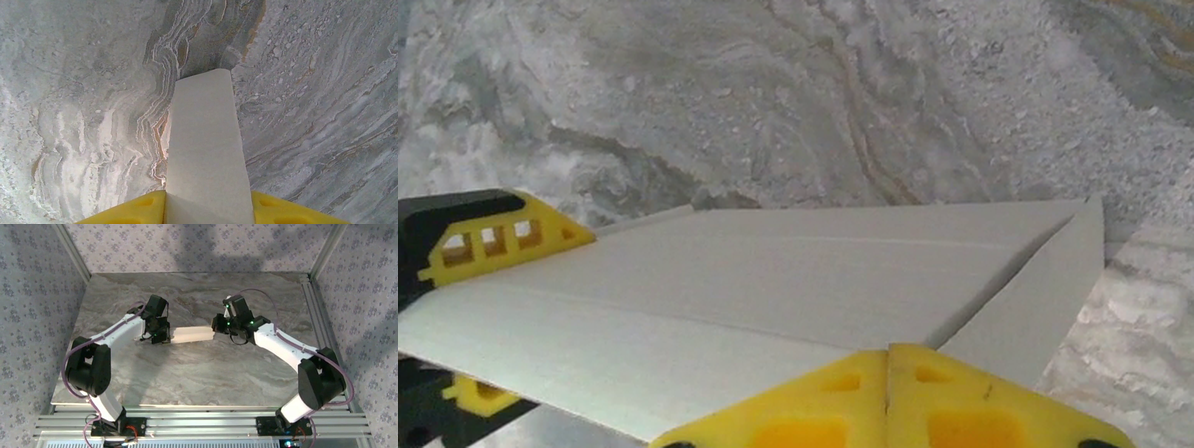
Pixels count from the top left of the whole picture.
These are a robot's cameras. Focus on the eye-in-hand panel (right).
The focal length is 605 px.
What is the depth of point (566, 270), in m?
0.191
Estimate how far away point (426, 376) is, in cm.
19.2
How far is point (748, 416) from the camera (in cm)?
7.1
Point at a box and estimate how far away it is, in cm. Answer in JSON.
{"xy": [772, 290], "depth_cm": 14.5}
